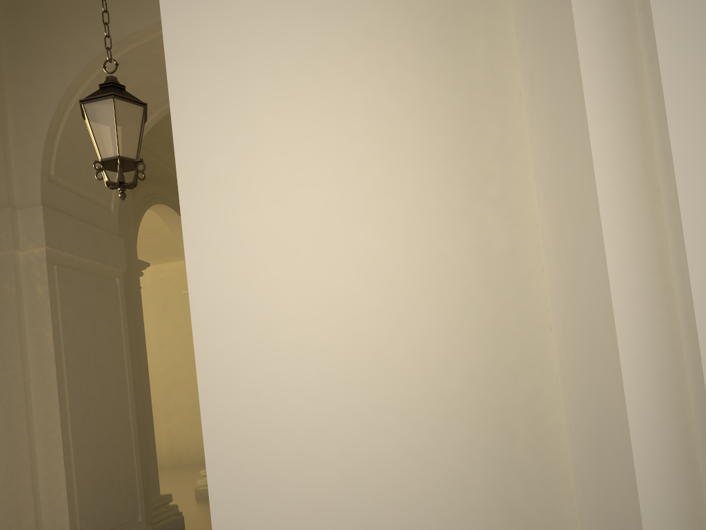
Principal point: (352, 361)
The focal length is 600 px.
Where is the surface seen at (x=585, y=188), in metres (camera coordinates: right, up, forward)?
(0.21, 0.16, 0.56)

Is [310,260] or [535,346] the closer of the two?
[535,346]

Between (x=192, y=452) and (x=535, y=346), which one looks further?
(x=192, y=452)

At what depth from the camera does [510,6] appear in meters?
0.89

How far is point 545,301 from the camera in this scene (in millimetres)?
871

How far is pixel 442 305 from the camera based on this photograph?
2.94 ft

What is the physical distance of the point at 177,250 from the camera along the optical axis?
60.8 ft

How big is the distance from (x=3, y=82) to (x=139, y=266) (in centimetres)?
370

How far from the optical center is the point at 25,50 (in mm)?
6239

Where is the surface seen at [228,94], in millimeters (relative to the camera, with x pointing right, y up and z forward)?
(-200, 428, 971)

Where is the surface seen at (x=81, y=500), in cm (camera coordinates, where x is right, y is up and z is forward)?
(-279, -143, 621)

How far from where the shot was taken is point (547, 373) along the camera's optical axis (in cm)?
87

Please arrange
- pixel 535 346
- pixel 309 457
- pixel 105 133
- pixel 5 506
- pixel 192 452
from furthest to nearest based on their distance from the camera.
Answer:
pixel 192 452, pixel 5 506, pixel 105 133, pixel 309 457, pixel 535 346

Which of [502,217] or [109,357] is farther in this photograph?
[109,357]

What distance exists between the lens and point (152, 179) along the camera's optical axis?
1091 cm

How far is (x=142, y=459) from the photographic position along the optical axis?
8.33 metres

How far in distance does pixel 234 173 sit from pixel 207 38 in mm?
230

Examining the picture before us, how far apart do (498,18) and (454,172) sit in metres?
0.24

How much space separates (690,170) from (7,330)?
673cm

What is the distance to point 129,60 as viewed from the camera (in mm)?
6360

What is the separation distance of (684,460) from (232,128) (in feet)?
2.64

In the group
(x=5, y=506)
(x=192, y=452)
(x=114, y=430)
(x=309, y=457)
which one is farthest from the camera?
(x=192, y=452)

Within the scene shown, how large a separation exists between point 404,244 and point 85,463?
20.6 feet
